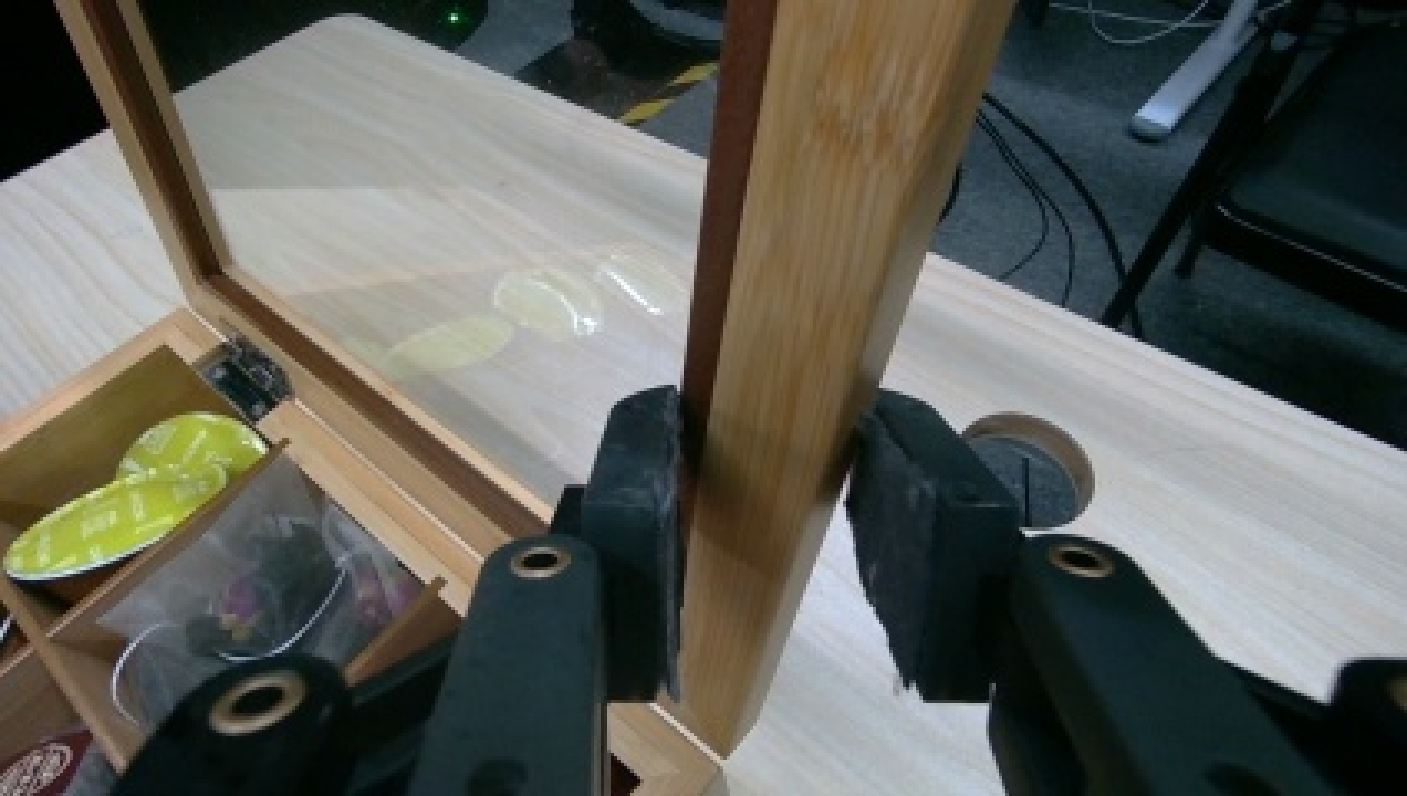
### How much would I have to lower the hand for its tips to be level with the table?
~0.143 meters.

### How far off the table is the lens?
~0.240 meters.

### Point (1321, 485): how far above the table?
~0.000 meters.

